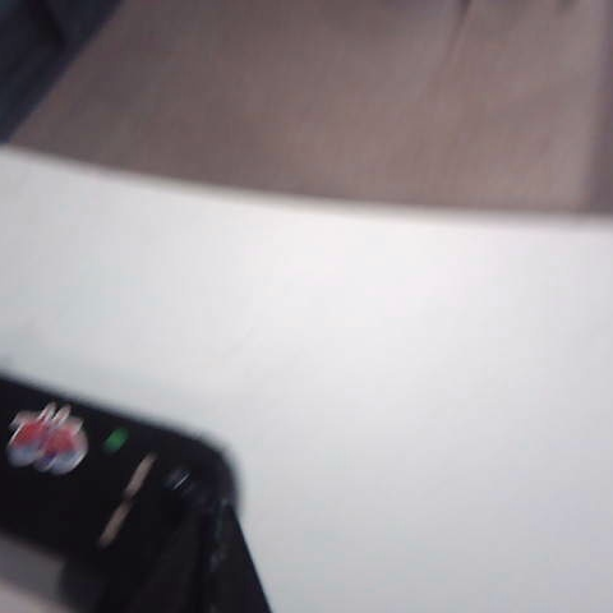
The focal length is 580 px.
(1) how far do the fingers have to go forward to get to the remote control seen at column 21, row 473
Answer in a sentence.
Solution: To be level with the remote control seen at column 21, row 473, the gripper must still advance 0.152 m.
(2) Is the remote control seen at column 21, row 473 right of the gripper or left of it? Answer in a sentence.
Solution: Aligning the TCP with the remote control seen at column 21, row 473 requires a shift to the left.
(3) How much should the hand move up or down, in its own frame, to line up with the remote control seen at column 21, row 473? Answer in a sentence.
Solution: The up/down move of the end effector in its own frame that lines it up with the remote control seen at column 21, row 473 is 0.156 m down.
